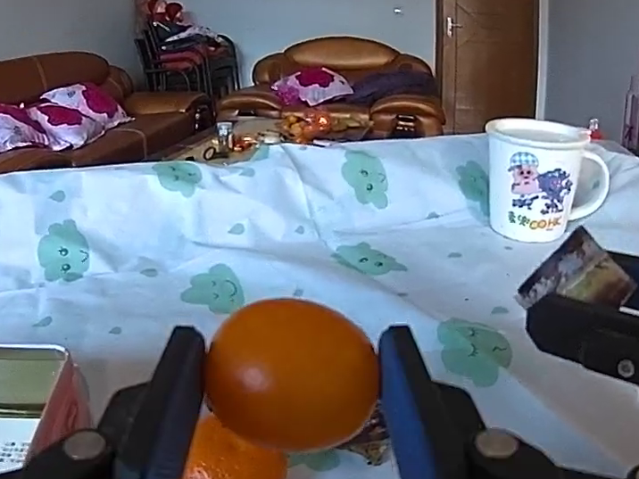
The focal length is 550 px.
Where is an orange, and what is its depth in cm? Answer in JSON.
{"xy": [294, 372], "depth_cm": 10.7}
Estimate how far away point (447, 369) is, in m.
0.282
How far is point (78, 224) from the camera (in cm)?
43.9
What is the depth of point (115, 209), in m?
0.453
